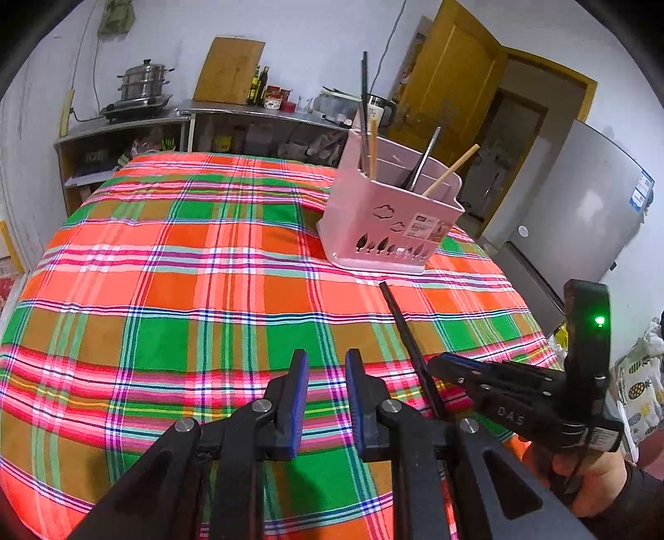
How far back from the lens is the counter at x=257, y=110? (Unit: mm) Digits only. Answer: 1019
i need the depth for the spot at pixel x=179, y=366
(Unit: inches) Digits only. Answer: 6.2
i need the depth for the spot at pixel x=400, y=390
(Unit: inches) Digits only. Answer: 8.0
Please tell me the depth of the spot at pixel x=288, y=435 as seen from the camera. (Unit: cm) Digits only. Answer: 7.0
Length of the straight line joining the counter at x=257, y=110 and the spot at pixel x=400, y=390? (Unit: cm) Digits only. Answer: 135.5
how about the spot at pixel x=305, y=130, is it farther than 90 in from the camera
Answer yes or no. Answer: No
